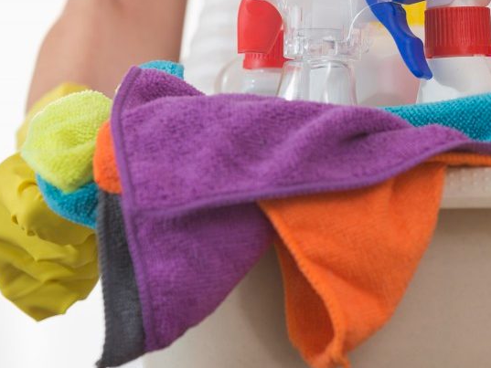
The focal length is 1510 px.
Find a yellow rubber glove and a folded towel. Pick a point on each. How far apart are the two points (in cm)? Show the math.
Yellow rubber glove: at (33, 236), depth ≈ 93.0 cm
Folded towel: at (229, 173), depth ≈ 71.8 cm
Offset across the image ≈ 15.8 cm
Depth offset = 93.0 - 71.8 = 21.2 cm
Distance = sqrt(offset across the image^2 + depth offset^2) = sqrt(15.8^2 + 21.2^2) = 26.4 cm
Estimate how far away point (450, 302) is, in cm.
77.9
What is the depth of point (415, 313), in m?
0.78
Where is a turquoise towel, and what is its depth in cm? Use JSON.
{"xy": [485, 111], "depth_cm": 80.6}
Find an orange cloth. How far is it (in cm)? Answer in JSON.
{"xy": [355, 256], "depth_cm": 72.2}
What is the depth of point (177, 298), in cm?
71.1
